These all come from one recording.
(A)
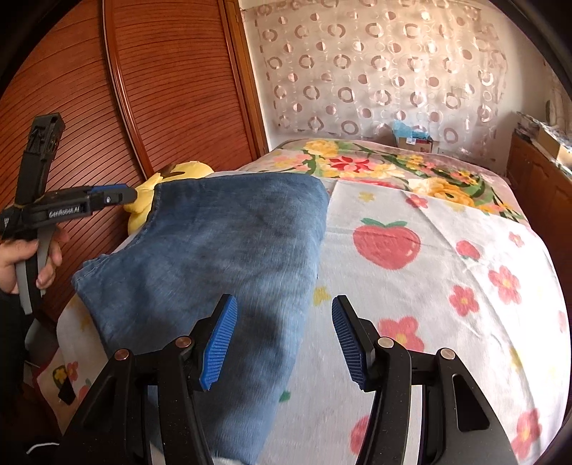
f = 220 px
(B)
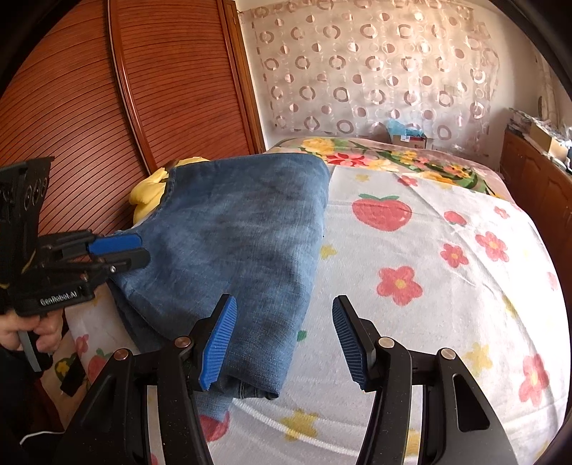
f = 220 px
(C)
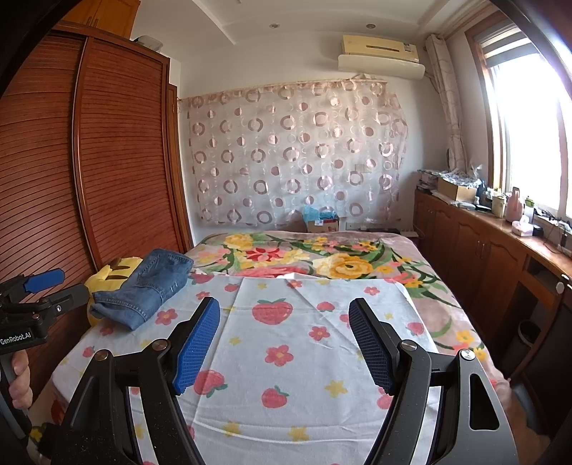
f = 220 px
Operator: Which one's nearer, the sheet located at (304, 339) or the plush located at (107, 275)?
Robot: The sheet
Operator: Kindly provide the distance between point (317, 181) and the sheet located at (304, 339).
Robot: Approx. 187.3 cm
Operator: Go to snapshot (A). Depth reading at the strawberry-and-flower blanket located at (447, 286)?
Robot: Approx. 16.4 cm
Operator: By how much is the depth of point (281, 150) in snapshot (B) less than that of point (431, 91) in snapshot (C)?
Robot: 31.0 cm
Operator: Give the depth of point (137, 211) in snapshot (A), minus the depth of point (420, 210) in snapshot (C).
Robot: -132.0 cm
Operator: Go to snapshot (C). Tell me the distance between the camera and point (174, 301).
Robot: Approx. 42.4 cm
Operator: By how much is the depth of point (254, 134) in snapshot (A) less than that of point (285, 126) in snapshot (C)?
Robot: 66.1 cm
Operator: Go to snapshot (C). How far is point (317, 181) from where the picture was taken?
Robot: Approx. 203.8 cm
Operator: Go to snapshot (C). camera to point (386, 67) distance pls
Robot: Approx. 142.3 cm
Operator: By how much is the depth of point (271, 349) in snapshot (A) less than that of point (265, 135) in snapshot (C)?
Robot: 176.7 cm
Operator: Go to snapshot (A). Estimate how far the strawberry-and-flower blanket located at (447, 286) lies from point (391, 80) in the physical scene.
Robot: Approx. 183.7 cm
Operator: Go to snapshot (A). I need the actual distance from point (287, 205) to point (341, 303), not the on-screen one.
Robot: Approx. 12.5 cm
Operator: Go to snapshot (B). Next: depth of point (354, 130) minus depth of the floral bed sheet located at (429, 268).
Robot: Approx. 154.8 cm
